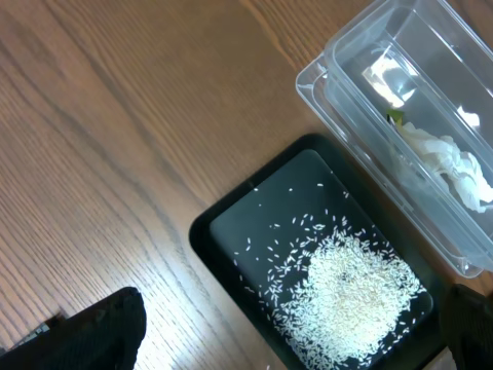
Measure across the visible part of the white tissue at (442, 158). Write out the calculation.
True span ≈ 13.4 cm
Endpoints: (403, 125), (492, 200)
Span in pixels = sqrt((492 - 403)^2 + (200 - 125)^2) = 116 px
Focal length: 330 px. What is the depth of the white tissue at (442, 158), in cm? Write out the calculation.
Distance = focal length * true span / span in pixels = 330 * 13.4 / 116 = 38.1 cm
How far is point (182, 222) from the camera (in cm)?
38.5
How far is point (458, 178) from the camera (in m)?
0.37
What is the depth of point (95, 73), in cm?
39.2
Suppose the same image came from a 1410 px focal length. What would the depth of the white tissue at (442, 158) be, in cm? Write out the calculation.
Distance = focal length * true span / span in pixels = 1410 * 13.4 / 116 = 162.9 cm
